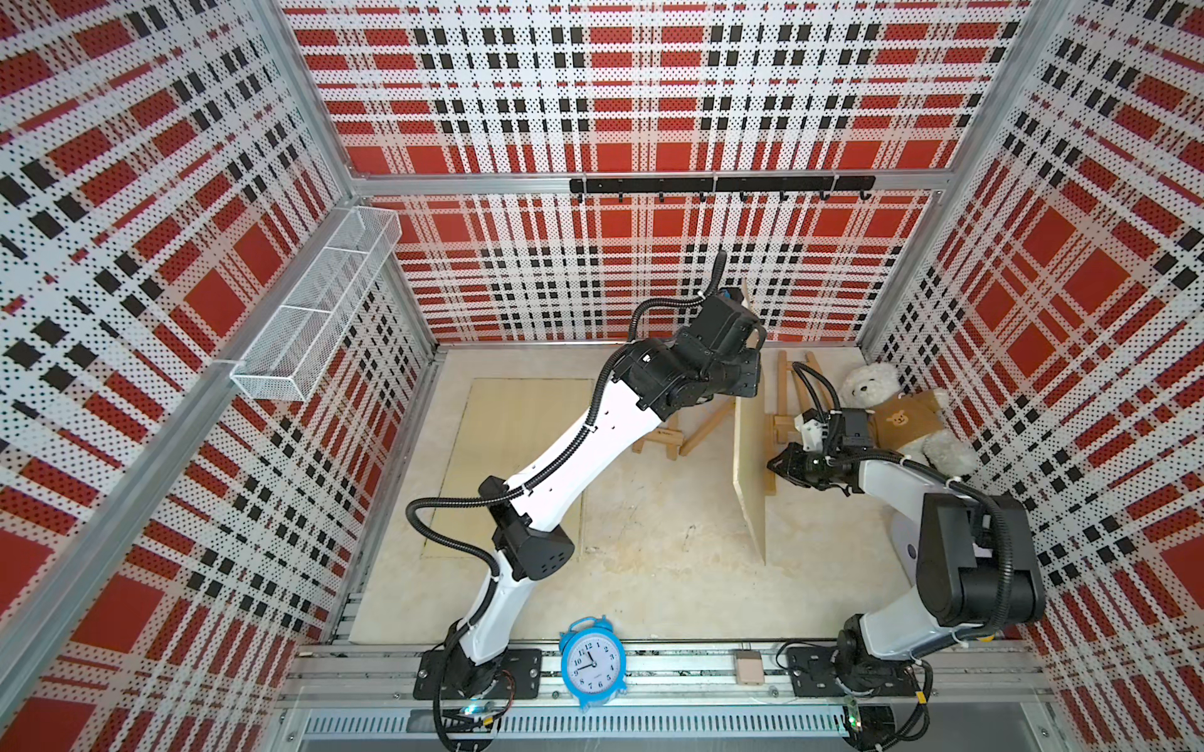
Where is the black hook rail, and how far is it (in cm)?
(658, 185), 89.6 cm
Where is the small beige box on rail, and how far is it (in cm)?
(748, 667), 74.0 cm
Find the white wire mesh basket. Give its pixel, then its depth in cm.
(287, 361), 69.2 cm
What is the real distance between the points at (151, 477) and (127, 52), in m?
0.485
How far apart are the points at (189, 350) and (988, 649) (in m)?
1.295
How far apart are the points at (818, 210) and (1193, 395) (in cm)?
64.6
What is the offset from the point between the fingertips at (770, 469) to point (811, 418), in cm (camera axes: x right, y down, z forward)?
6.0, -10.8, -6.3
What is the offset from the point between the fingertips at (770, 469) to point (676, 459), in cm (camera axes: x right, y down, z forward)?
-18.6, -0.9, 6.7
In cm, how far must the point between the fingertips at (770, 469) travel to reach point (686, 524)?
20.7
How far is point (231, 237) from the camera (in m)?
0.655
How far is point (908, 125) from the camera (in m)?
0.848
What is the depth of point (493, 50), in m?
0.754
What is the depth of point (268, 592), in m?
0.713
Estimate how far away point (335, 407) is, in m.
0.881
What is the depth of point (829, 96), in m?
0.809
